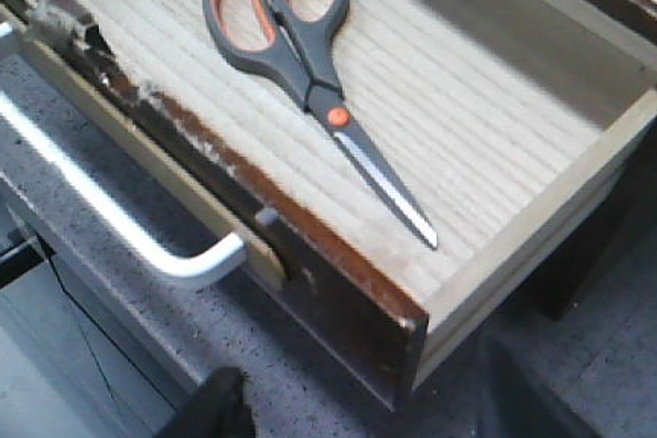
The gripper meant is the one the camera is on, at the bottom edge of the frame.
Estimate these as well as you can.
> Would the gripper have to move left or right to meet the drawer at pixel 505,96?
right
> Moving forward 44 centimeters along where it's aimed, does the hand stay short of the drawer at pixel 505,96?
no
